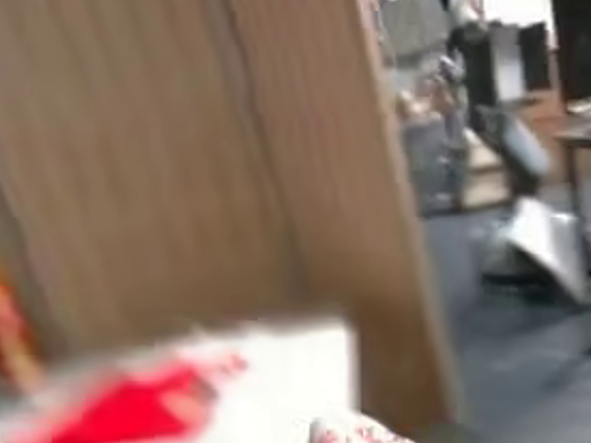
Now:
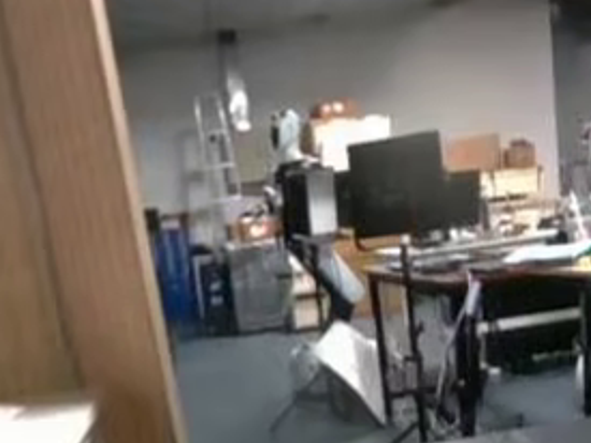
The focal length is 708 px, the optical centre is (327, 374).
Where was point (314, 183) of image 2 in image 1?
[498, 44]
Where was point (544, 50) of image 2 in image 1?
out of view
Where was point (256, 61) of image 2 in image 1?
out of view
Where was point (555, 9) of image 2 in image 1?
out of view
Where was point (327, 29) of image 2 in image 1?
out of view
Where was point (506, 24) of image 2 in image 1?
out of view
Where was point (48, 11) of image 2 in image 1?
out of view
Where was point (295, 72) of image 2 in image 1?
out of view
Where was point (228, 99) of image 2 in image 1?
out of view
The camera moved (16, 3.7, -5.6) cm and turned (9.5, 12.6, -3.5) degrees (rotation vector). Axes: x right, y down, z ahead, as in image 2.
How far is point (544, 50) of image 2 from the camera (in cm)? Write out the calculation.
In image 1: out of view, so can't triangulate
Estimated depth ≈ 674.2 cm
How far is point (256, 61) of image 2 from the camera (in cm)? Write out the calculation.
In image 1: out of view, so can't triangulate
Estimated depth ≈ 688.2 cm
